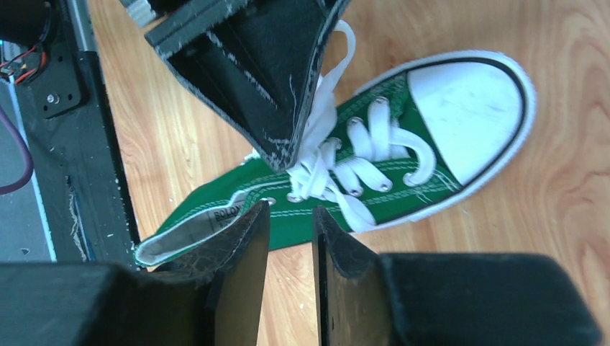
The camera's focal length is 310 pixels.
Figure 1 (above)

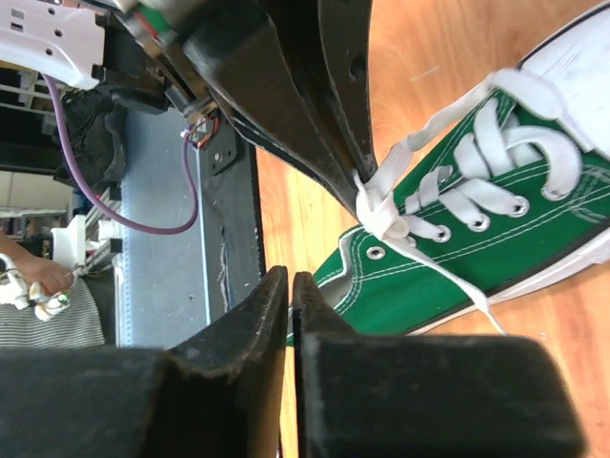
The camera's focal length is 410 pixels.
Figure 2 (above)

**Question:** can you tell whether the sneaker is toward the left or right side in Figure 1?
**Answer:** Right.

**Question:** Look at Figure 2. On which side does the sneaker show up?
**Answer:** Right.

